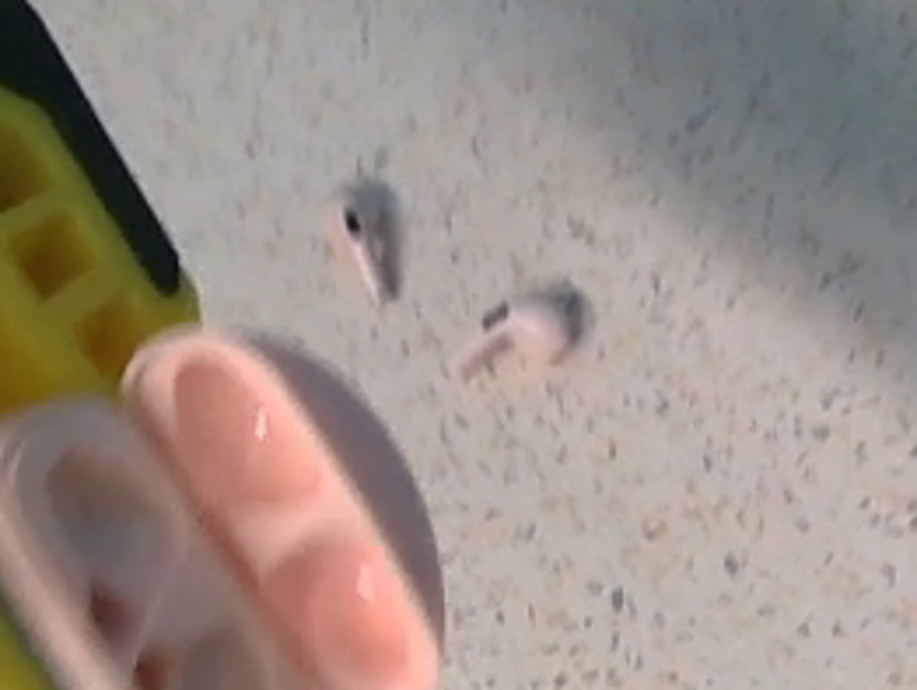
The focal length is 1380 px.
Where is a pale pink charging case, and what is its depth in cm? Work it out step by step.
Position in the image: (211, 551)
Edges: (26, 629), (420, 505)
Apparent size = √((420 − 26)² + (629 − 505)²) = 413 px
Real size ≈ 4.0 cm
Distance from the camera = focal length × real size / apparent size = 1380 × 4.0 / 413 = 13.4 cm
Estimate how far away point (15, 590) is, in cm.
12.6
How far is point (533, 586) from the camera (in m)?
0.31
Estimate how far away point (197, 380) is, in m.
0.14
